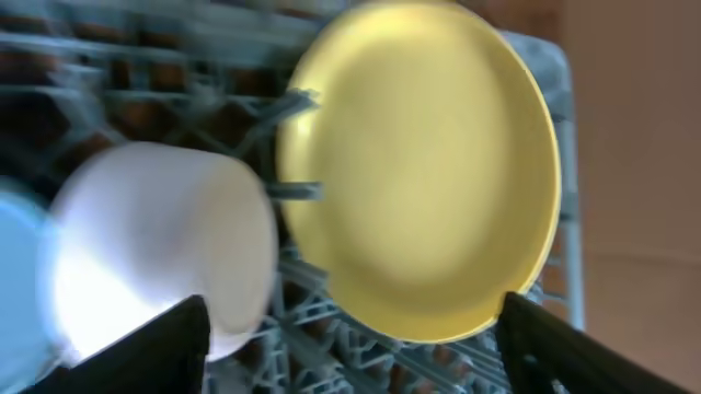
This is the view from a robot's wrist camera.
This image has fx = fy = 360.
Input: For alignment with the yellow plate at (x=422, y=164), would you move the gripper left or right? Reply in plain English.
Output: I'm going with right.
Input: Measure the sideways offset of the white-pinkish bowl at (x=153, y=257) from the jaws. Reply in plain English.
Output: I'd say 3.1in left.
Input: What is the forward (approach-axis) distance from the jaw tips to the yellow plate? Reply in plain English.
Output: 5.7in from the fingertips.
Input: how much further forward from the jaw tips to the white-pinkish bowl
Reply in plain English.
Output: 1.8in in the pointing direction.
